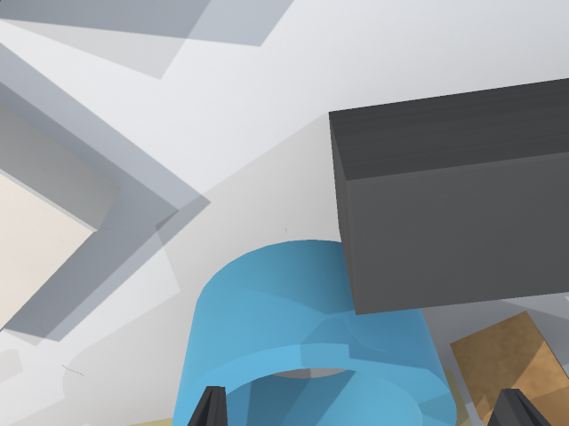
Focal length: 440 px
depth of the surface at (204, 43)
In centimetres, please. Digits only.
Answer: 12.4
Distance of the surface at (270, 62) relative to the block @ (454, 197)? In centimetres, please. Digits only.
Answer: 6.4
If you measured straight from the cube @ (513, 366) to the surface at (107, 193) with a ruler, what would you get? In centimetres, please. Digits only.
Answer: 17.0
